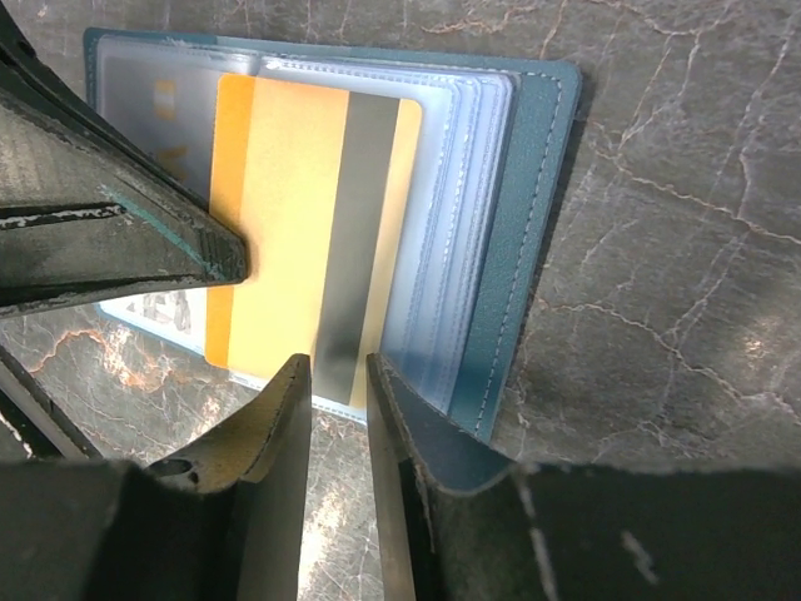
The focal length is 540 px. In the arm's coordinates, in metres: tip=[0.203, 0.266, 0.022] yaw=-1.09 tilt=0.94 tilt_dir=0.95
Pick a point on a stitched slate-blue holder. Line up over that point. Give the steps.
Stitched slate-blue holder: pixel (551, 82)
Going straight down, the gripper lands at: (351, 360)
Offset right in the picture ≈ 0.053 m
Offset up in the picture ≈ 0.071 m
Picture right, in the arm's axes = (cos(yaw), sin(yaw)) = (cos(-1.09), sin(-1.09)) = (0.462, -0.887)
Picture up, in the arm's axes = (-sin(yaw), cos(yaw)) = (0.887, 0.462)
Move = offset right × picture right + offset up × picture up = 0.053 × (0.462, -0.887) + 0.071 × (0.887, 0.462) = (0.087, -0.014) m
Target = tip + move = (0.203, 0.266) + (0.087, -0.014) = (0.290, 0.252) m
Length of the move = √(0.087² + (-0.014)²) = 0.088 m
Lined up already (within 0.02 m)? 0.088 ≥ 0.02, so no
